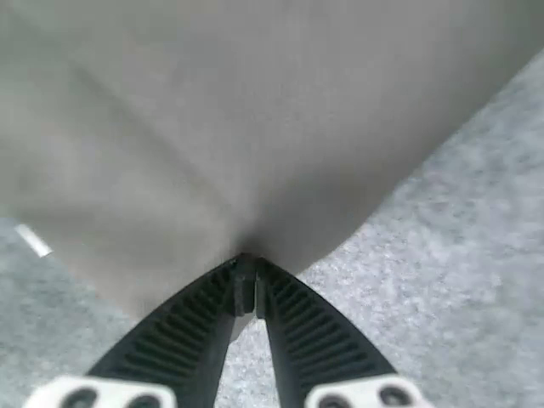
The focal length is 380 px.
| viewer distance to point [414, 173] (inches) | 5.7 |
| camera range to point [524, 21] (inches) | 4.8 |
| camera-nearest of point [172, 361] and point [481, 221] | point [172, 361] |
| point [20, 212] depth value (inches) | 6.2 |
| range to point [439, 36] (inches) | 4.7 |
